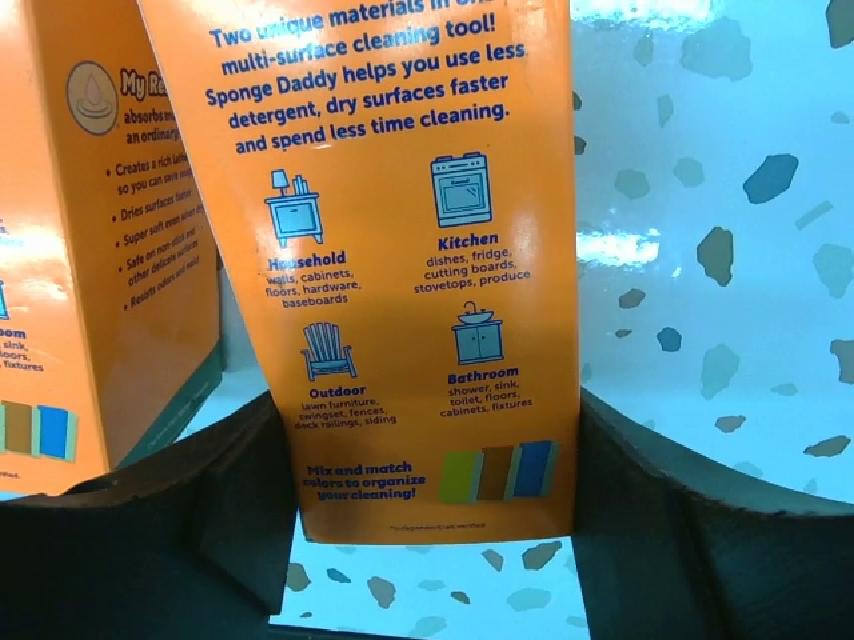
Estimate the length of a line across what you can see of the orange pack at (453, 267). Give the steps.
Actual size ~ 6.4 cm
Endpoints: (230, 273), (574, 264)
Apparent size = sqrt((574 - 230)**2 + (273 - 264)**2) = 344 px
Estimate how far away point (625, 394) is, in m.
0.186
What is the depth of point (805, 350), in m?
0.175
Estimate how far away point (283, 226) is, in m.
0.094
